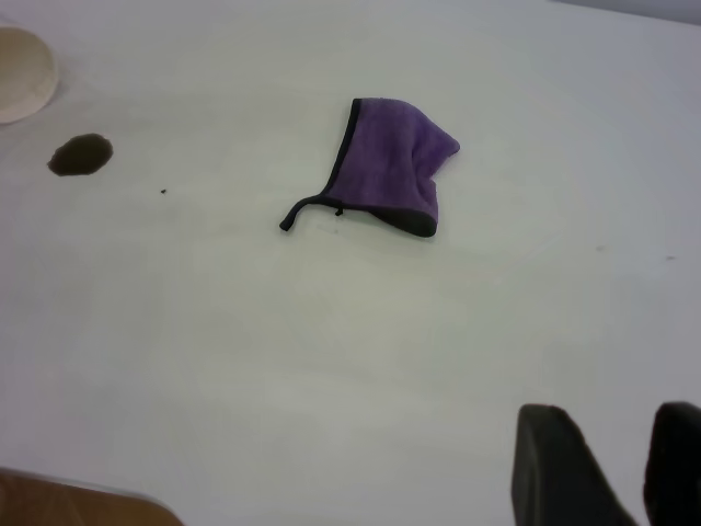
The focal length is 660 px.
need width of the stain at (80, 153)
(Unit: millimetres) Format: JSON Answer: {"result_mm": 52}
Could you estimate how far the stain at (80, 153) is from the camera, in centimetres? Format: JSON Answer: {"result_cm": 58.2}
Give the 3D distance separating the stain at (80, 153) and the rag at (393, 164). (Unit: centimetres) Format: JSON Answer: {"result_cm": 27.1}
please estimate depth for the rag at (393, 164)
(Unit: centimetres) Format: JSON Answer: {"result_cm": 57.0}
